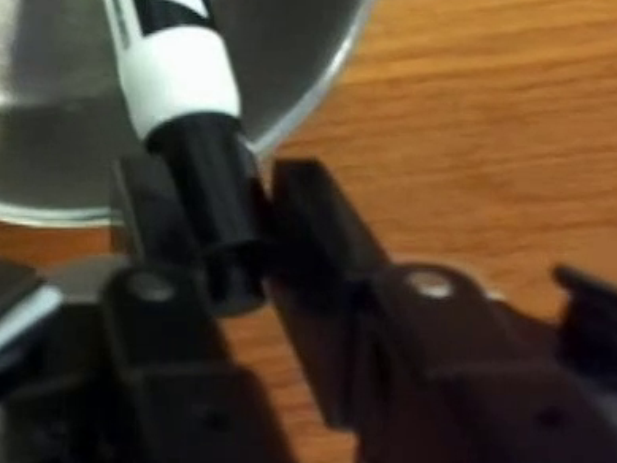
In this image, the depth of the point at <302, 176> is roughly sixteen centimetres.
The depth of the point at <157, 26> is seventeen centimetres.
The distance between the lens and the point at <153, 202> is sixteen centimetres.
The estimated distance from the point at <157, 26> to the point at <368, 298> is six centimetres.
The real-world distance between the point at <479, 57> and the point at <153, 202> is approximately thirteen centimetres.
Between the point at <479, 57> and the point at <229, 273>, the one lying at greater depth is the point at <479, 57>.
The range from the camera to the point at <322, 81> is nineteen centimetres.
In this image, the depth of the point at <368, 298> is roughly thirteen centimetres.
